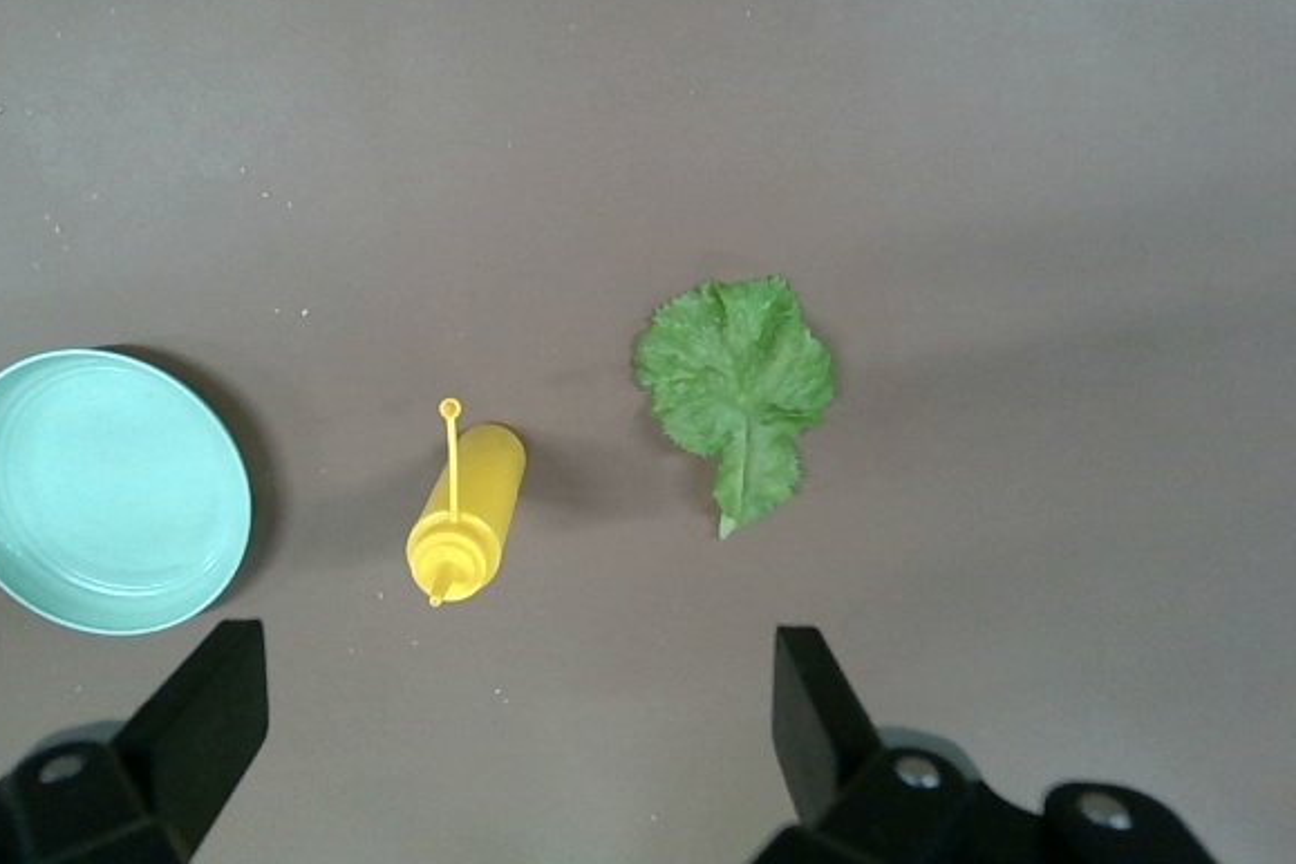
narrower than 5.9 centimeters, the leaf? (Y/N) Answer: N
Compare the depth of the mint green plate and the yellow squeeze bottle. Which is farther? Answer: The farther one is the mint green plate.
